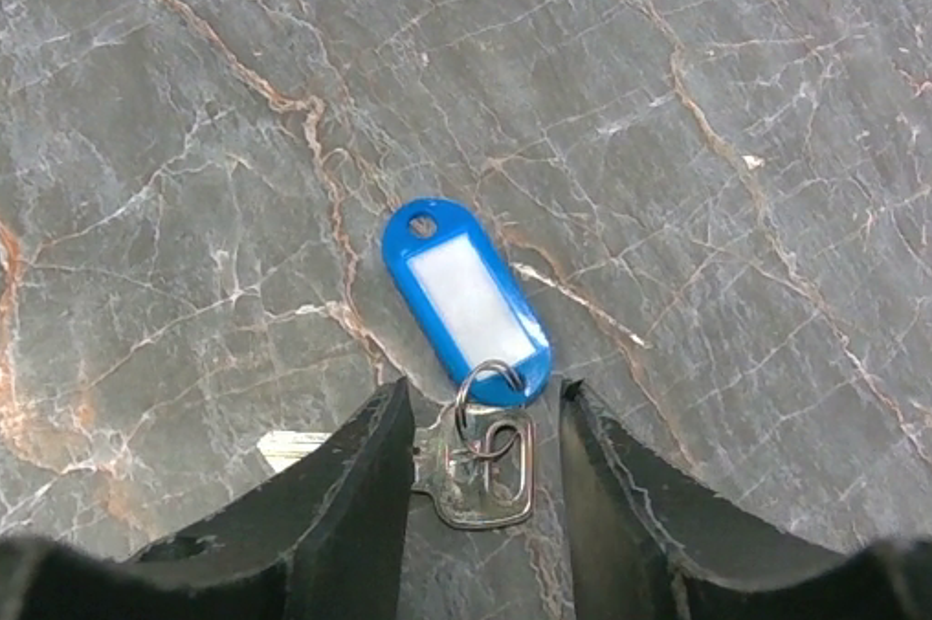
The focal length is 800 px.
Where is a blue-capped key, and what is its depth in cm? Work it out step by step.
Pixel: (450, 274)
Opposite edges: (409, 202), (525, 402)
Apparent size = √((525 − 409)² + (402 − 202)²) = 231 px
Physical size ≈ 4.8 cm
Distance = focal length × physical size / apparent size = 800 × 4.8 / 231 = 16.6 cm
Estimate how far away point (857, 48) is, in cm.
20.8
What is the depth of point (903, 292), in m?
0.187
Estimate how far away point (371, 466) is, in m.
0.100
